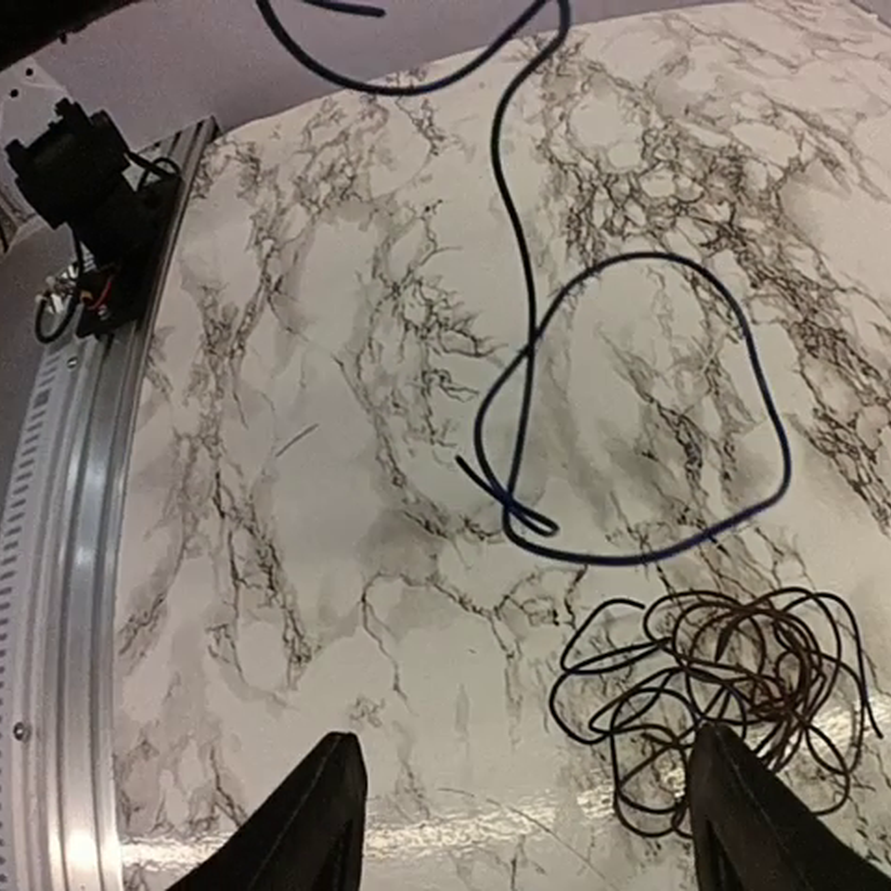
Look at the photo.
A tray lid slides in from the camera's right side. Which is hidden first: the metal rail located at (56, 615) or the black wad located at (724, 697)? Answer in JSON.

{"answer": "the black wad"}

Explaining to a person looking back at the camera: is the metal rail located at (56, 615) on their right or left relative to the black wad located at (724, 697)? Answer in JSON.

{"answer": "right"}

